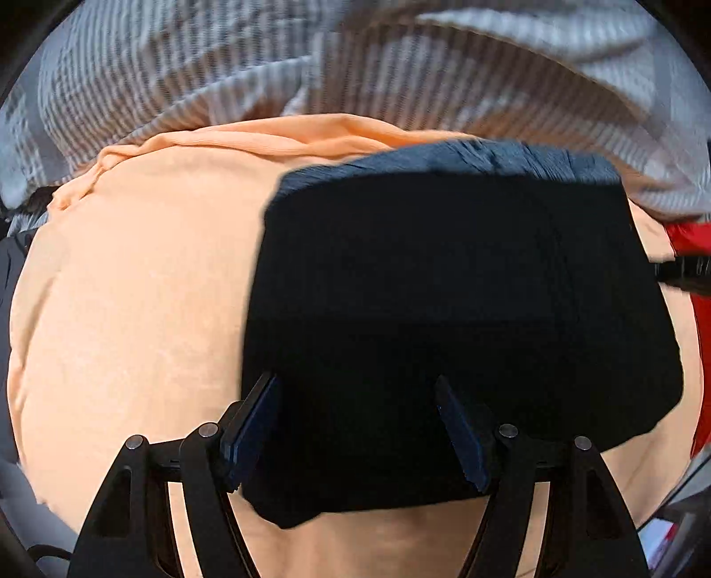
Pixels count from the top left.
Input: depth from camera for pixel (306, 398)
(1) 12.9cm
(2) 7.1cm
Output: 1
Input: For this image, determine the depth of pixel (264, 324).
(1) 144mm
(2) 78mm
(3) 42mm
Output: 1
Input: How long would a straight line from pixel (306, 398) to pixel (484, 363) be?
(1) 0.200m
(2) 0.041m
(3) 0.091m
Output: 3
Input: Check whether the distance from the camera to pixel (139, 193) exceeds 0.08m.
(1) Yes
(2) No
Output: 1
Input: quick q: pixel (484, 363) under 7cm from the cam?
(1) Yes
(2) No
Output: 2
